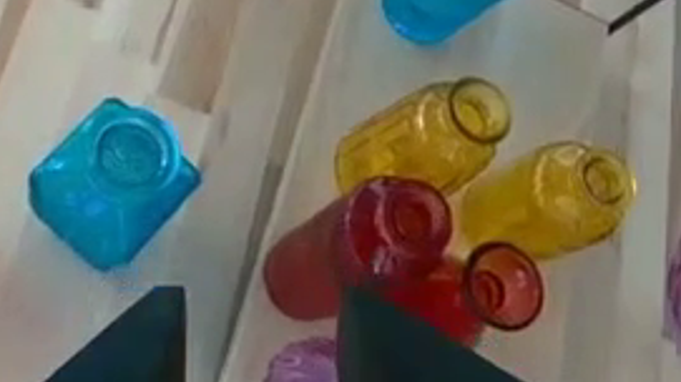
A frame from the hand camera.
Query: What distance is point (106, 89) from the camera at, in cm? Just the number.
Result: 50.7
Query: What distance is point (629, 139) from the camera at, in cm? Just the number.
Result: 67.0
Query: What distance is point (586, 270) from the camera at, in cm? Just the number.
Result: 61.5
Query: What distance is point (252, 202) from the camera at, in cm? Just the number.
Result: 52.5
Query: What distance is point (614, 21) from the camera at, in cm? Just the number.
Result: 70.2
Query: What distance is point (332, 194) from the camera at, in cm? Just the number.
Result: 49.6
